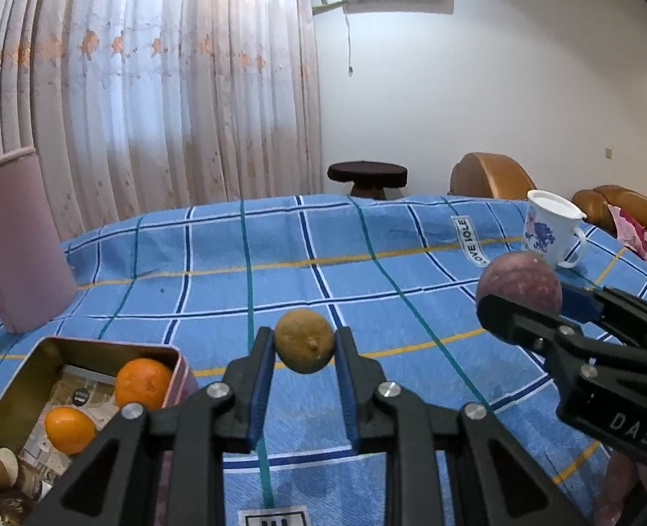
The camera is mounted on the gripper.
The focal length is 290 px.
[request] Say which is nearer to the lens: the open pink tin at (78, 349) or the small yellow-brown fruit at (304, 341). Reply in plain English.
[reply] Between the open pink tin at (78, 349) and the small yellow-brown fruit at (304, 341), the one closer to the camera is the small yellow-brown fruit.
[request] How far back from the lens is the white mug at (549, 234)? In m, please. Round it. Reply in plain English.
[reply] From the lens, the white mug at (549, 234) is about 0.31 m away.
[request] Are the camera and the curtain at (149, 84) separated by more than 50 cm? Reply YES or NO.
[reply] YES.
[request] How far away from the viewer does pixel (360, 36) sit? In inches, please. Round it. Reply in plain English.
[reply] From the viewpoint of this photo, pixel (360, 36) is 76 in away.
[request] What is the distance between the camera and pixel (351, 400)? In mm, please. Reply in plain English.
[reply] Along the camera's viewing axis, pixel (351, 400) is 78 mm out.
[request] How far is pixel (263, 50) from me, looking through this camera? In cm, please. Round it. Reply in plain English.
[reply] Along the camera's viewing axis, pixel (263, 50) is 144 cm out.
